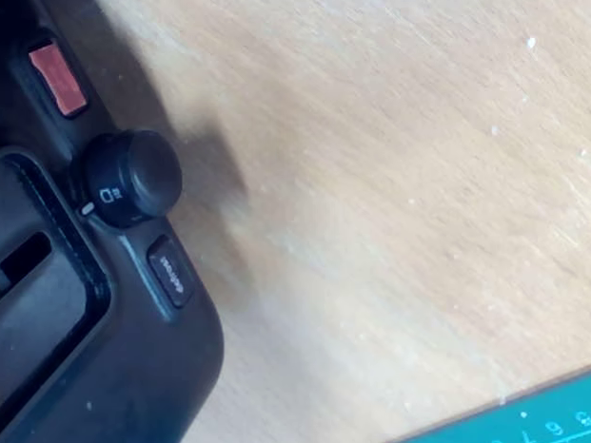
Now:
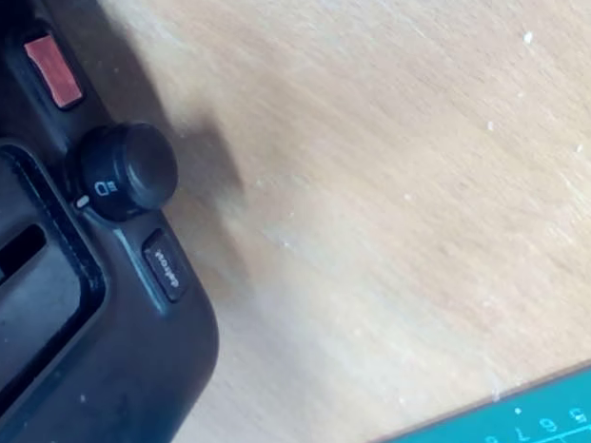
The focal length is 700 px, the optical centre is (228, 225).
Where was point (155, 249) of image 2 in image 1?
[160, 255]
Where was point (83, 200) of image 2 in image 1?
[88, 207]
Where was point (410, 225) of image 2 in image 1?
[414, 230]
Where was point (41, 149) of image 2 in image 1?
[46, 157]
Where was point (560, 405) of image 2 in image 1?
[566, 408]
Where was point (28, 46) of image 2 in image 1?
[32, 54]
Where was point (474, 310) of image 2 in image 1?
[479, 314]
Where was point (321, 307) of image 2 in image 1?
[325, 311]
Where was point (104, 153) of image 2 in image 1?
[108, 160]
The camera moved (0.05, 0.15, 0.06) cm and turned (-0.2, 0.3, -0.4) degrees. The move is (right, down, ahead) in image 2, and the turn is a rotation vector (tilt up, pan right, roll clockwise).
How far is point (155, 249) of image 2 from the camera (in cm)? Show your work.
Match in image 1: (160, 255)
Lens distortion: small
Corrected for the turn = (160, 255) rotated by (0.2, -0.3, 0.4) degrees = (156, 252)
Shift in y = 252 - 249 = 3 px, too small to triangulate
Depth by eye ≈ 28.7 cm
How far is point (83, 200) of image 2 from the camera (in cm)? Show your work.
Match in image 1: (88, 207)
Lens distortion: small
Corrected for the turn = (88, 207) rotated by (0.2, -0.3, 0.4) degrees = (84, 204)
Shift in y = 204 - 200 = 4 px, too small to triangulate
Depth by eye ≈ 26.0 cm
